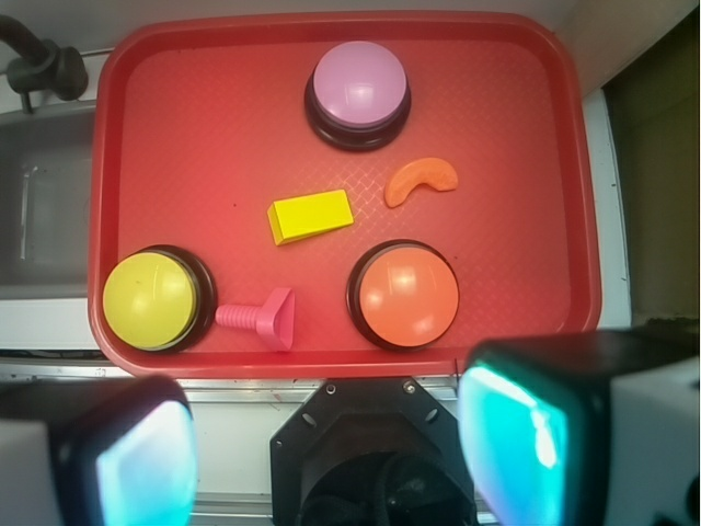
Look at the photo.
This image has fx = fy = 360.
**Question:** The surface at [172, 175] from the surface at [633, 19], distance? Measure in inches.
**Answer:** The surface at [172, 175] and the surface at [633, 19] are 15.0 in apart.

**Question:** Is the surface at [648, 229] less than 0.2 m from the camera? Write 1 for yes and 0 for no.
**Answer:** 0

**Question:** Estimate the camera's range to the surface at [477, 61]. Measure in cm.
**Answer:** Seen from the camera, the surface at [477, 61] lies at a depth of 31.0 cm.

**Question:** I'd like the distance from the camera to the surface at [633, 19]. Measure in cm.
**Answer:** Along the camera's viewing axis, the surface at [633, 19] is 23.5 cm out.

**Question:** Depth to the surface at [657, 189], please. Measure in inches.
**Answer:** The surface at [657, 189] is at a depth of 10.9 in.

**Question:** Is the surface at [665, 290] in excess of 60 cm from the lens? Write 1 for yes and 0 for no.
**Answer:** 0

